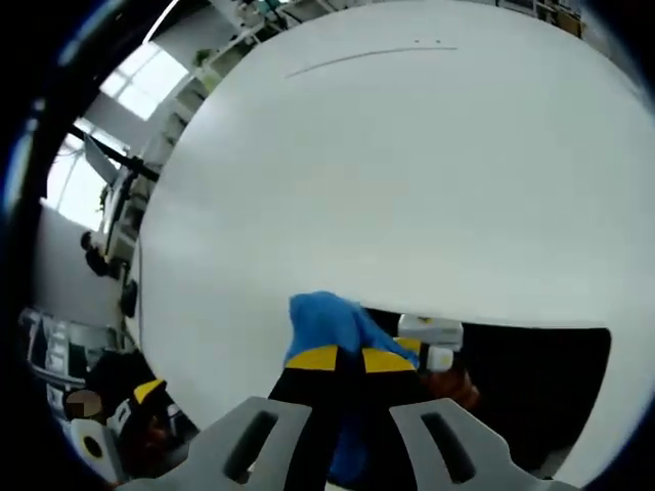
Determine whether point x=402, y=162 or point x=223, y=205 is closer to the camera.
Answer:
Point x=402, y=162
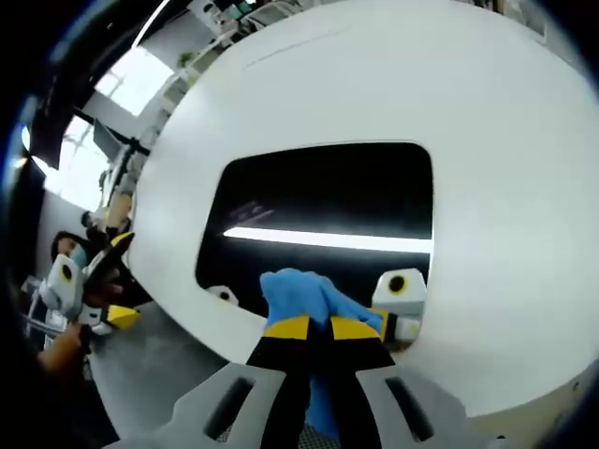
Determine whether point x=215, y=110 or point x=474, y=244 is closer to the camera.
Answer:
Point x=474, y=244
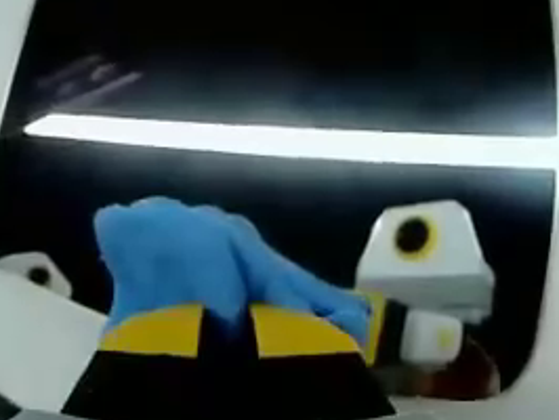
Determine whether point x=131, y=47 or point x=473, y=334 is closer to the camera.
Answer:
Point x=473, y=334
